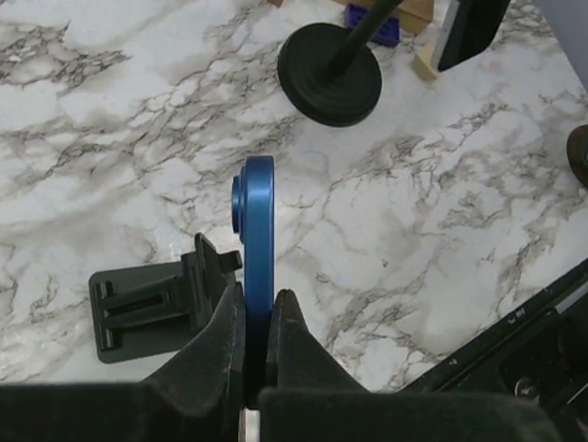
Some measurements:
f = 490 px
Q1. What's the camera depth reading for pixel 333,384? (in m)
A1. 0.077 m, roughly.

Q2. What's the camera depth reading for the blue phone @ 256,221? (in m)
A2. 0.120 m, roughly.

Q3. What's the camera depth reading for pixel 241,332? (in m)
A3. 0.106 m, roughly.

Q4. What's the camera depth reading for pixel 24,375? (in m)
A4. 0.336 m, roughly.

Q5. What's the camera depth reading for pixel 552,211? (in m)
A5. 0.573 m, roughly.

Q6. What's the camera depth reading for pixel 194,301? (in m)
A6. 0.295 m, roughly.

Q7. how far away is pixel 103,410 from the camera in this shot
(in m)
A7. Maybe 0.032 m.

